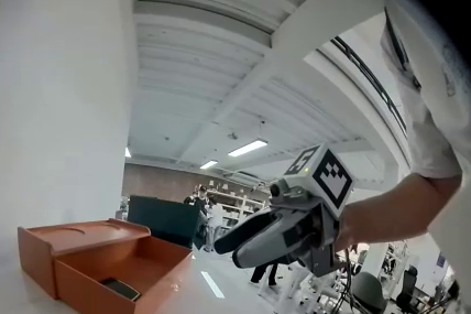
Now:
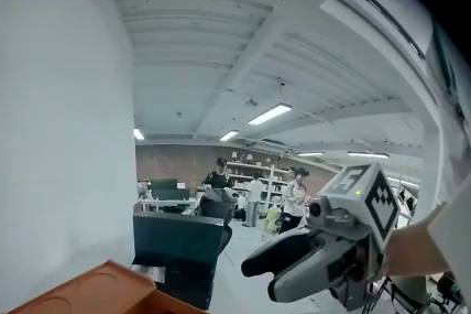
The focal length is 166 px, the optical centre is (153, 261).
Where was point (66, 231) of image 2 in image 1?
[65, 206]
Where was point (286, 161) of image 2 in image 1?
[258, 193]
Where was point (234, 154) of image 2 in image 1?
[212, 183]
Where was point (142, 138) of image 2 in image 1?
[130, 156]
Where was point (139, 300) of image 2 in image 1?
[137, 238]
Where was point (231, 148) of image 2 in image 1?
[209, 176]
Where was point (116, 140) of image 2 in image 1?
[112, 147]
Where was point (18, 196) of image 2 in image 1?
[42, 158]
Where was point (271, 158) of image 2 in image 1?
[244, 189]
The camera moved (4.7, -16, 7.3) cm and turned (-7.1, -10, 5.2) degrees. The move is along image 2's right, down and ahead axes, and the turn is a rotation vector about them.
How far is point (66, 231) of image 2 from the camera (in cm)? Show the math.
In image 1: (65, 206)
Lens distortion: too large to triangulate
Depth by eye ≈ 54.5 cm
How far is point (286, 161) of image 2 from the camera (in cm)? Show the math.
In image 1: (258, 193)
Lens distortion: too large to triangulate
Depth by eye ≈ 383.9 cm
